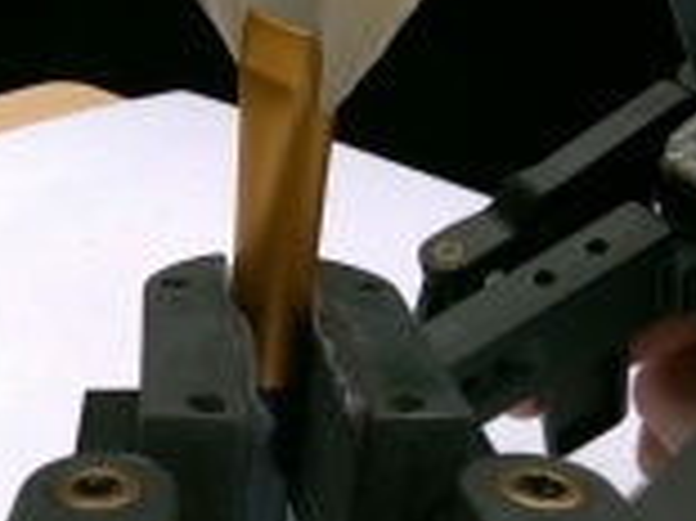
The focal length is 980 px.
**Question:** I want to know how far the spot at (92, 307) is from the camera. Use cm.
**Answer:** 37.9 cm

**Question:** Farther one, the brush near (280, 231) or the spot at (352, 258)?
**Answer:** The spot at (352, 258)

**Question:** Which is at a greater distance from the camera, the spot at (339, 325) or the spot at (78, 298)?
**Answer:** The spot at (78, 298)

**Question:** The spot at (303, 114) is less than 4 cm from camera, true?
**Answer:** No

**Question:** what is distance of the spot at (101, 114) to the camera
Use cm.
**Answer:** 56.3 cm

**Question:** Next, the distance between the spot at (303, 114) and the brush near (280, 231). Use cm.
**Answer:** 1.2 cm

